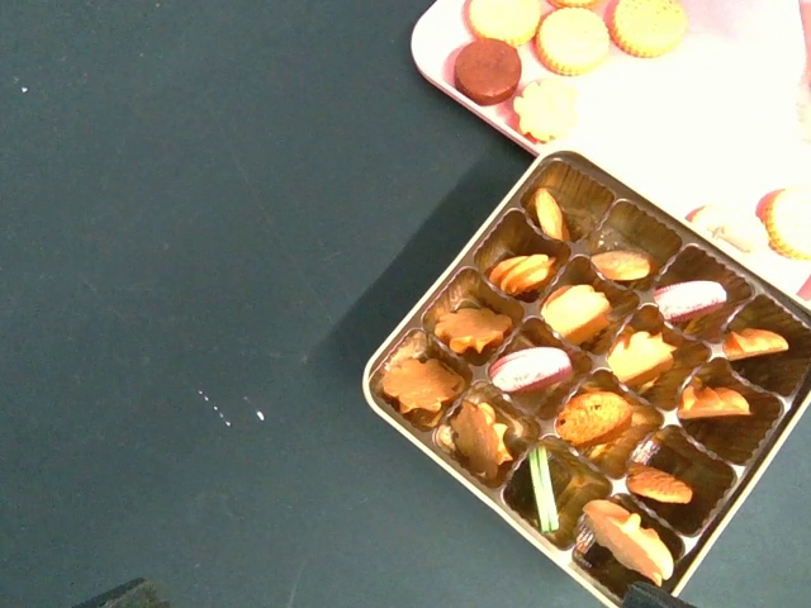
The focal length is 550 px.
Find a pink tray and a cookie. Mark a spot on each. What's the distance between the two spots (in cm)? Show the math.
Pink tray: pixel (688, 119), depth ≈ 35.6 cm
Cookie: pixel (573, 34), depth ≈ 36.5 cm
Difference across the image ≈ 9.3 cm
Depth difference = 36.5 - 35.6 = 0.9 cm
Distance = √(difference across the image² + depth difference²) = √(9.3² + 0.9²) = 9.3 cm
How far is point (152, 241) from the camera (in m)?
0.366
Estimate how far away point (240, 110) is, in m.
0.382
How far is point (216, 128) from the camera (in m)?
0.381
